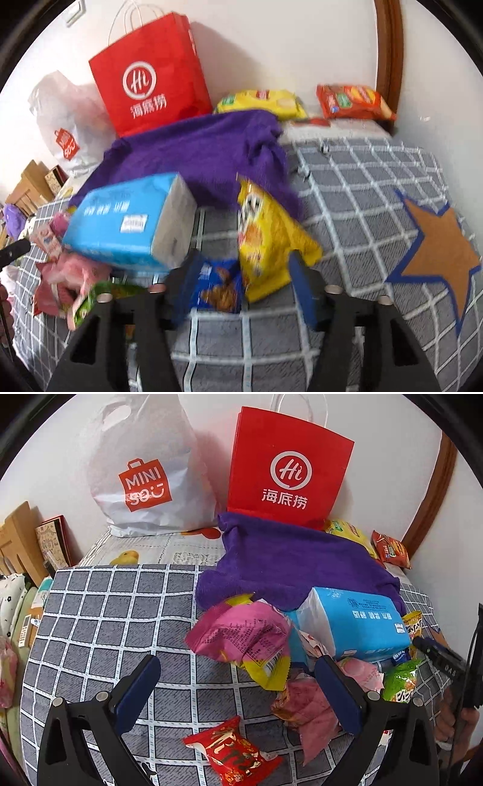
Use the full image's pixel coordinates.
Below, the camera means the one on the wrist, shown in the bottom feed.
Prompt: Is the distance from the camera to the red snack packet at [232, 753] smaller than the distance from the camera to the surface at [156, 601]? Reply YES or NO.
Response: YES.

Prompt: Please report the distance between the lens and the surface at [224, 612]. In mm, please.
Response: 169mm.

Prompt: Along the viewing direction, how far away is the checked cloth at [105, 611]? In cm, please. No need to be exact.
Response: 20cm.

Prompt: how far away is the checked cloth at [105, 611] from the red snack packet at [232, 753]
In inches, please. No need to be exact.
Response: 9in.

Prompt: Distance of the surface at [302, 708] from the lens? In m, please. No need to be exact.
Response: 0.12m.

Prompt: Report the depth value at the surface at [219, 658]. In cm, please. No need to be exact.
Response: 17cm.

